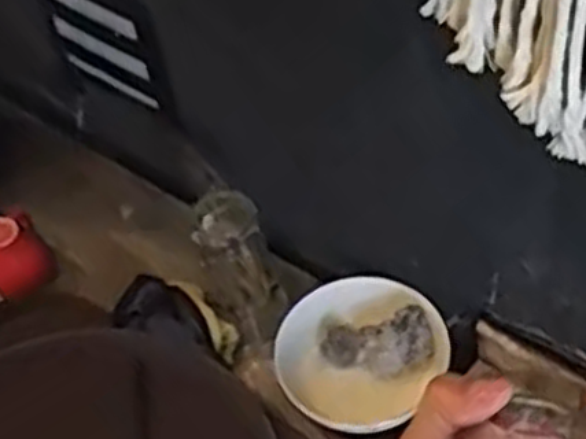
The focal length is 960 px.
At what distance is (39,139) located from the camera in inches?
45.15

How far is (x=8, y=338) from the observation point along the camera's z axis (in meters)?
0.911

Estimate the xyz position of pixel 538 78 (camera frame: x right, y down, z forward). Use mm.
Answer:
(124, -72, 481)

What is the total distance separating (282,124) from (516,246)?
356 mm

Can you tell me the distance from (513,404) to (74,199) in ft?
2.419

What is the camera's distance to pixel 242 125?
0.997m

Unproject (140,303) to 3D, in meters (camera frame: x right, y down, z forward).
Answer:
(-0.133, 0.076, 0.887)

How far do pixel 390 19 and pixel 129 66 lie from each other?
0.817 feet

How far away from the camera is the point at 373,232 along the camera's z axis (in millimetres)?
859

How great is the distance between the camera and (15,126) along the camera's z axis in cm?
114.2

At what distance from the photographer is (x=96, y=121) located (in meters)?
1.026

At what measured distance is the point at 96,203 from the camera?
3.412ft

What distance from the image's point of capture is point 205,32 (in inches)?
36.20

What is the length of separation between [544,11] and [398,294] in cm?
43.7

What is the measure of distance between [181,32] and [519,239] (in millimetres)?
380

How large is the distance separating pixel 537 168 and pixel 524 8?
0.721 ft

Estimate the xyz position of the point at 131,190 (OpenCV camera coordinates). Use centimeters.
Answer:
(-16.2, -2.8, 103.6)

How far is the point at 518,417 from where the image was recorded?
0.381 meters
